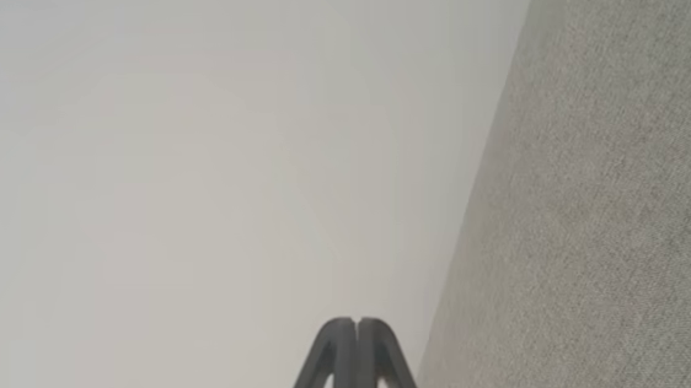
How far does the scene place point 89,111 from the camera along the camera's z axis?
510mm

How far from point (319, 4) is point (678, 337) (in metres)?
0.40

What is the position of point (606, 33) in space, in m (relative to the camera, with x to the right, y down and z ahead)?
(0.108, -0.066, 0.254)

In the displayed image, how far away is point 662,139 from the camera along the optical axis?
0.20 m

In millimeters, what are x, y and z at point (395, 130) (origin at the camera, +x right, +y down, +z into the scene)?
(45, -55, 545)

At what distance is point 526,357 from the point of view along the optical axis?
28.2 centimetres

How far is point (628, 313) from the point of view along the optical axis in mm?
208

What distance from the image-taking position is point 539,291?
0.28 m

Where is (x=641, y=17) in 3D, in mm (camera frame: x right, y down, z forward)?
(110, -65, 229)

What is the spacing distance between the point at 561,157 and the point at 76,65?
0.39 metres

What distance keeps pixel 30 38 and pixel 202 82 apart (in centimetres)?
13.5

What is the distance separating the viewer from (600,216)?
9.30 inches

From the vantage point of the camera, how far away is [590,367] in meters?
0.23

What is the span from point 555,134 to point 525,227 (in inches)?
1.96

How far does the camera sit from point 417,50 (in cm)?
52.5

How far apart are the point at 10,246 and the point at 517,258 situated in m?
0.45

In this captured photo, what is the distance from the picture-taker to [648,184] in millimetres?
209
